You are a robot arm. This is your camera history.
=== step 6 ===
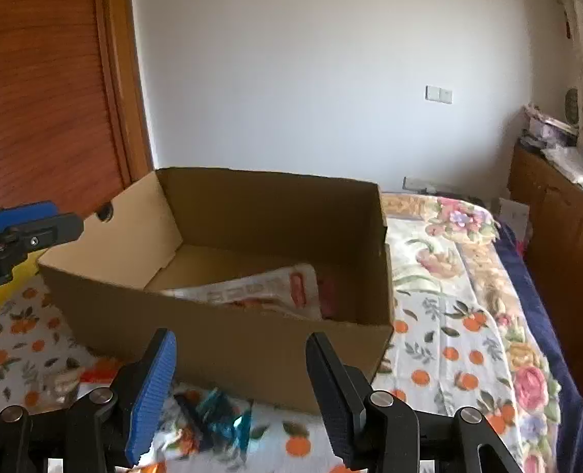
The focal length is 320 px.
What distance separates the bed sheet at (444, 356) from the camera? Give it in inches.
around 11.7 inches
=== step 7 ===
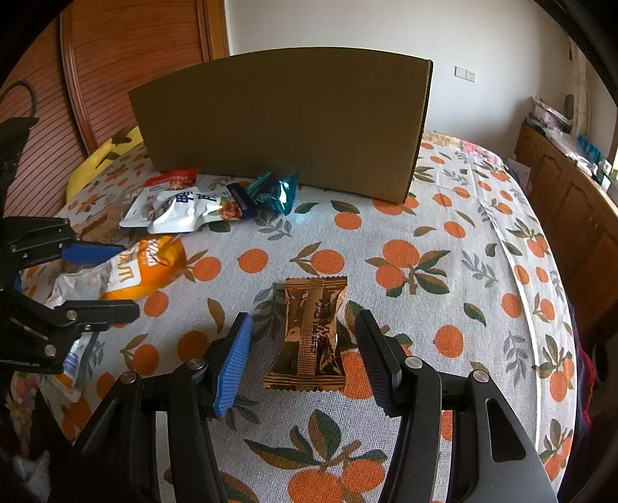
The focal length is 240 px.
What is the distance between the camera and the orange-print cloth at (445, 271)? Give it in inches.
around 5.7 inches
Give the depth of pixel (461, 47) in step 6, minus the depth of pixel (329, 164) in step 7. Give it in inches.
49.6 inches
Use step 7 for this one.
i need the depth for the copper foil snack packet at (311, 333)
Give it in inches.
around 4.0 inches
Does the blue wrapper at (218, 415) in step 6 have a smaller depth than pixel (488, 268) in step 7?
no
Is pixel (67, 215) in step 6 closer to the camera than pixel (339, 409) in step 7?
no
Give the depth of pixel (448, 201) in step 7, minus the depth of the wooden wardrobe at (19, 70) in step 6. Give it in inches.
-13.5 inches
